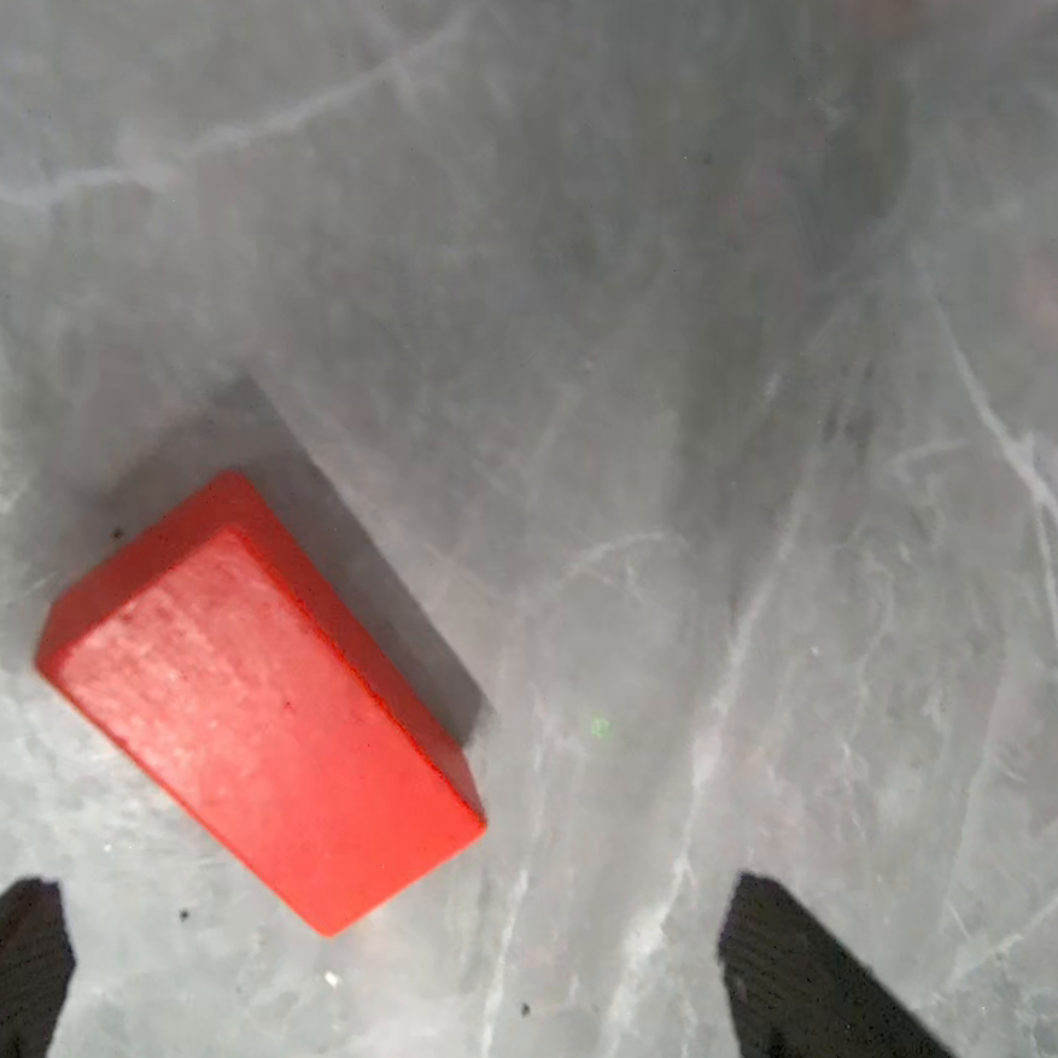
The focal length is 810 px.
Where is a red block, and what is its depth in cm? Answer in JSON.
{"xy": [210, 649], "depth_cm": 9.7}
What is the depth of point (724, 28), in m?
0.097
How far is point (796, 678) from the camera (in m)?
0.140
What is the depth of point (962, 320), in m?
0.119
